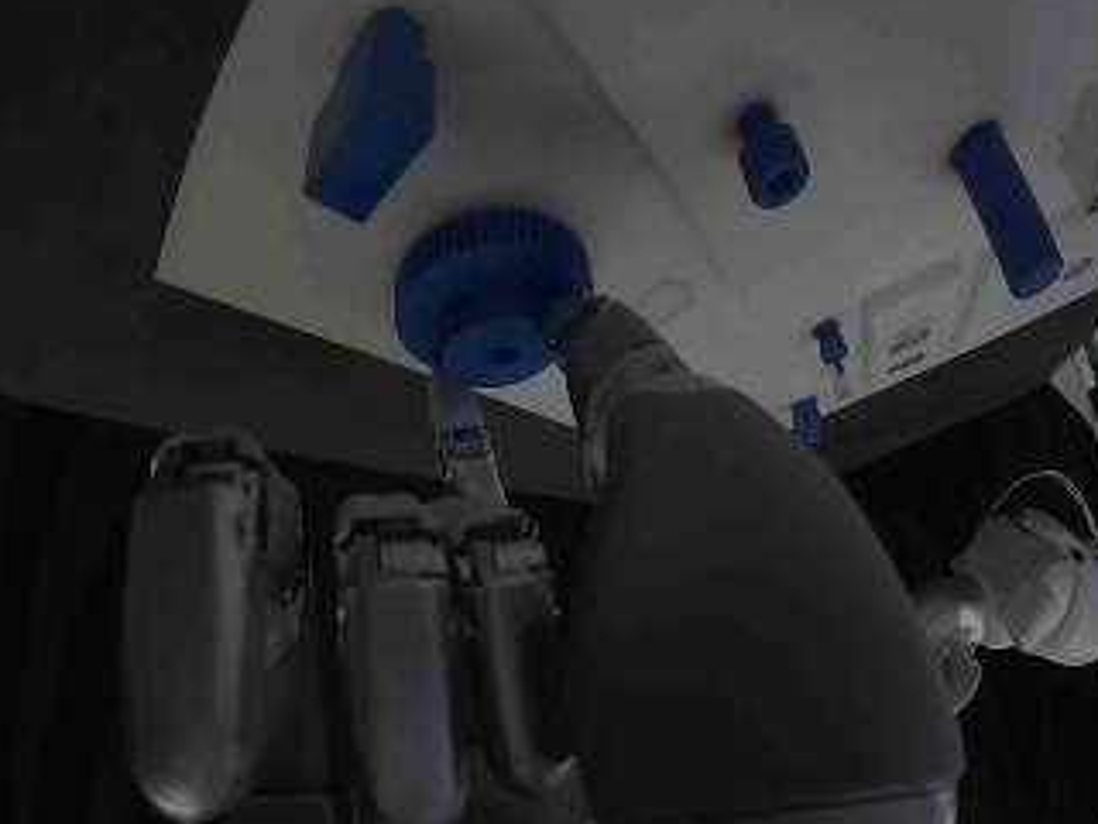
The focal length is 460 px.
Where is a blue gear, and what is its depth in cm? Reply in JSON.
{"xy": [475, 296], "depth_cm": 11.8}
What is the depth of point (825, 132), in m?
0.088
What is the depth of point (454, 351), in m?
0.126
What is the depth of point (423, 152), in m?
0.092
